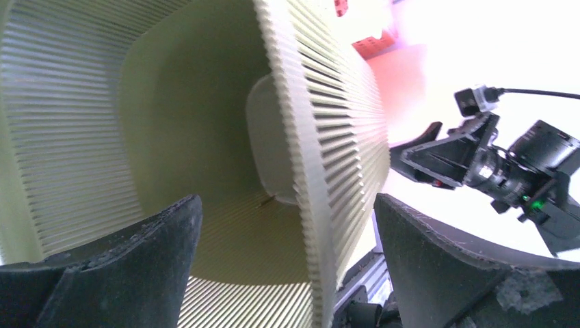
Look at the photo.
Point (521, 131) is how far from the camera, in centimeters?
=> Somewhere near 70 centimeters.
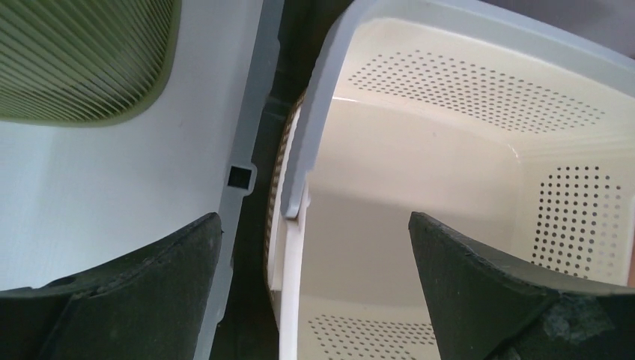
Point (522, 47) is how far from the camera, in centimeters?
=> Somewhere near 23 centimeters.
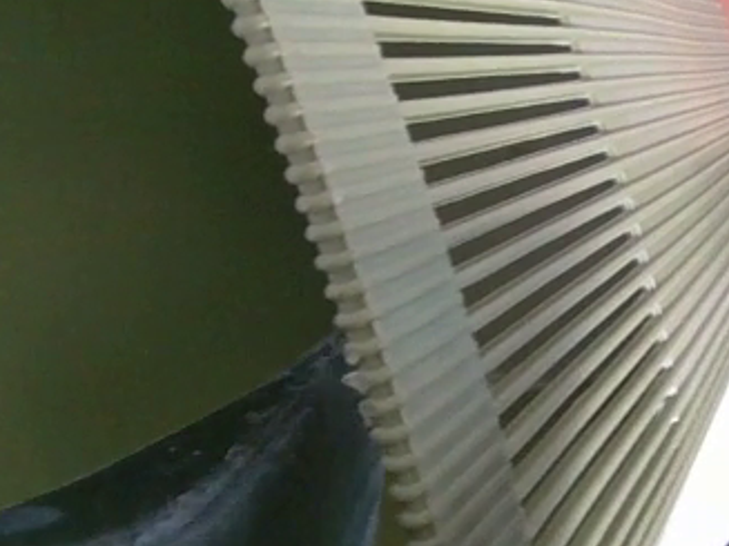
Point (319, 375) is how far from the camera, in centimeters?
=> Somewhere near 12 centimeters.
